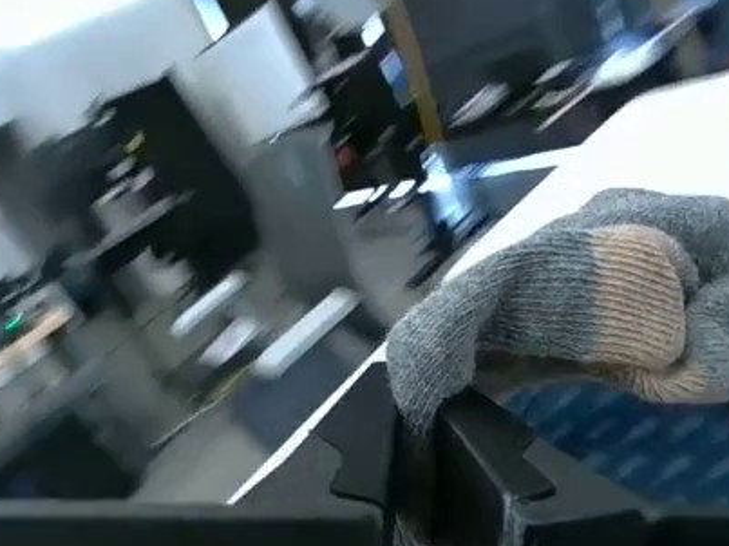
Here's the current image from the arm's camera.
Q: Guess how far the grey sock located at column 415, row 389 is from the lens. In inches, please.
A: About 3.3 inches from the camera.
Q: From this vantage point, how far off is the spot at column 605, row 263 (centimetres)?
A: Somewhere near 10.4 centimetres.
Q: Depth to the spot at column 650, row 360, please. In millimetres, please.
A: The spot at column 650, row 360 sits about 108 millimetres away.
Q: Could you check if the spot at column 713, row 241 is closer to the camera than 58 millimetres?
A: no
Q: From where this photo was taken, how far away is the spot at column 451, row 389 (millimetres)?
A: It's 87 millimetres away.
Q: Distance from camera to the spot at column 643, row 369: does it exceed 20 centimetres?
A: no
